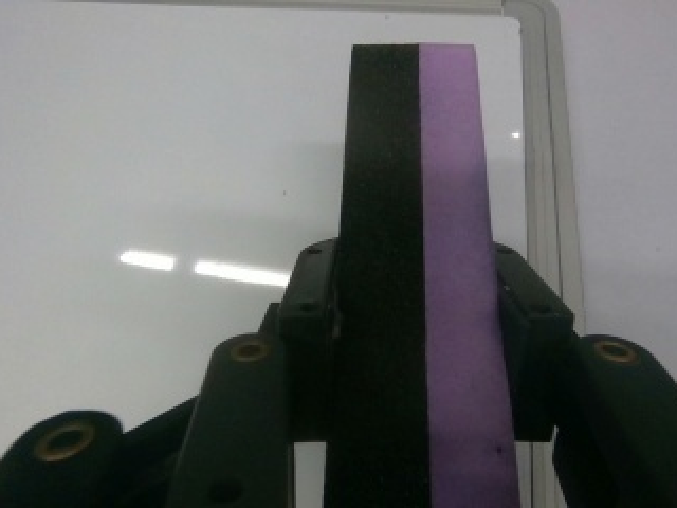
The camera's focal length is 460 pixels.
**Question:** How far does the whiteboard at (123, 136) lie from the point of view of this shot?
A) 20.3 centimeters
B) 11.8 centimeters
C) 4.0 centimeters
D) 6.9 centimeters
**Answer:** A

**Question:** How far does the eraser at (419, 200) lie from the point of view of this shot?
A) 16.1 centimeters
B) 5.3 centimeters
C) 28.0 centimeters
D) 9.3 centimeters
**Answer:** D

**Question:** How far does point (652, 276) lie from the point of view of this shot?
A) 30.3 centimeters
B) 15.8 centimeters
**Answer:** B

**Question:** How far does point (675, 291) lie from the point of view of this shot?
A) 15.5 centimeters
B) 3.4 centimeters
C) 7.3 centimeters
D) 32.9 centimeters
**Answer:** A

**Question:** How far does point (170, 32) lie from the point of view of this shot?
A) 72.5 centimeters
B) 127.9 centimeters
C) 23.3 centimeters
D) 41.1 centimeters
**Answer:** C

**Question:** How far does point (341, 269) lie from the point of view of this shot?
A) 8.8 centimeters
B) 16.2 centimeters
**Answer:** A

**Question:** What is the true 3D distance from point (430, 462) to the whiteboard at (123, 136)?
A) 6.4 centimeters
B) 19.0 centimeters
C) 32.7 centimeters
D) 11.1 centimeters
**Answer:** B

